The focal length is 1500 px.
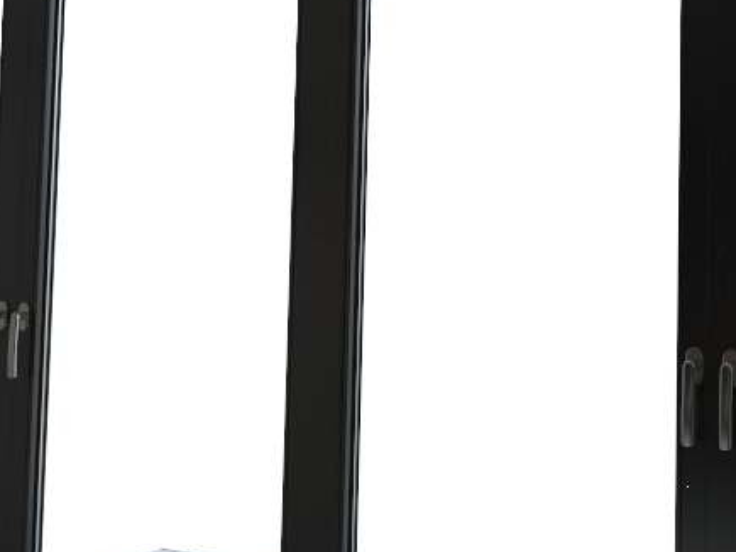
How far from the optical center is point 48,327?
422 cm

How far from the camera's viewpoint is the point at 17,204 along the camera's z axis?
13.8 ft

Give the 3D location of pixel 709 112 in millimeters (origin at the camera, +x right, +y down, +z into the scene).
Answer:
(736, -350, 3184)

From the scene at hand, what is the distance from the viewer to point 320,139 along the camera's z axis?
3696mm

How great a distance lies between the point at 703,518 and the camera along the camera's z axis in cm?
322

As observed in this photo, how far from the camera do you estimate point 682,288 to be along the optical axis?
10.6 ft

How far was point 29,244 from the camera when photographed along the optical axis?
4.19 m

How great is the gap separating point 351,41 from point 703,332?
1115mm

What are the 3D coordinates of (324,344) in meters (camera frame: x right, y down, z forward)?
(-0.11, 0.16, 3.70)

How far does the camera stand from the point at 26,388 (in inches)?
166

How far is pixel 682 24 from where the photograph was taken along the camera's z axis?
3206 millimetres

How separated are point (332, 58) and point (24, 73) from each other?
1.02 meters

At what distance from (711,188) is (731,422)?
0.49 m

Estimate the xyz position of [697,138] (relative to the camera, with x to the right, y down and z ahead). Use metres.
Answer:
(0.71, -0.30, 3.20)

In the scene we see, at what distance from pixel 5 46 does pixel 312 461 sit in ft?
4.91

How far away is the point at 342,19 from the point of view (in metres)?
3.66
